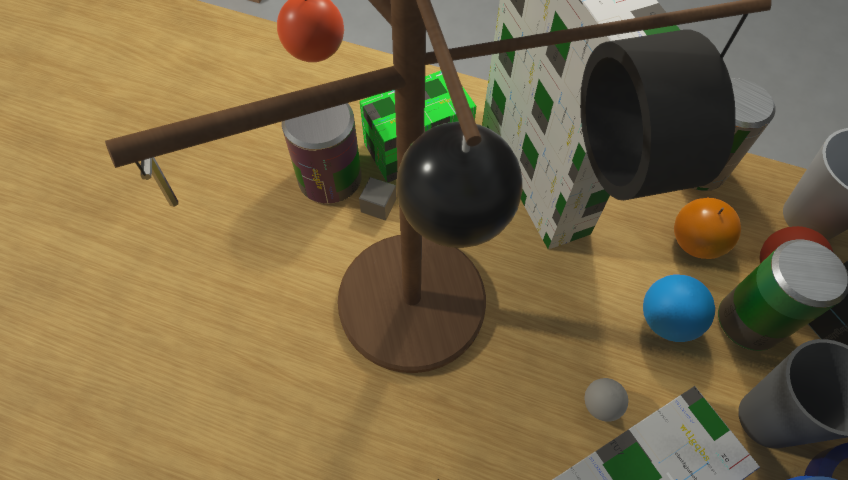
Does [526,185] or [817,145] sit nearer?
[526,185]

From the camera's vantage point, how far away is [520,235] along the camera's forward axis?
27.74 inches

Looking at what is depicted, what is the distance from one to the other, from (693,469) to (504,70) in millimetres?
417

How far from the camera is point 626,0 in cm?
47.2

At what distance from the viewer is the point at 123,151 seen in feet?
0.961

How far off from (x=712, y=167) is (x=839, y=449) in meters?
0.386

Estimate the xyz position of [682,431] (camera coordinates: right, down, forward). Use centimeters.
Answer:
(23.2, 17.2, 56.7)

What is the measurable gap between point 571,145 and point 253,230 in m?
0.358

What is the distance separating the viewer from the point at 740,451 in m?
0.559

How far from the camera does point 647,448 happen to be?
1.835 ft

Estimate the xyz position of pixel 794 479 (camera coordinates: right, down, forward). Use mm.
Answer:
(292, 189, 499)

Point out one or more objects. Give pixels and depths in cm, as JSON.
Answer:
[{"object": "hex key", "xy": [159, 177], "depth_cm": 34.0}]

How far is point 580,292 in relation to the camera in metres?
0.672

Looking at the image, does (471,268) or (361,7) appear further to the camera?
(361,7)

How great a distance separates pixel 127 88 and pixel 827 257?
79.8 centimetres

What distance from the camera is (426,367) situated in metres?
0.618

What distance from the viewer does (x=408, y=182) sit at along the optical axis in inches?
10.58

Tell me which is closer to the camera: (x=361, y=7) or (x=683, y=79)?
(x=683, y=79)
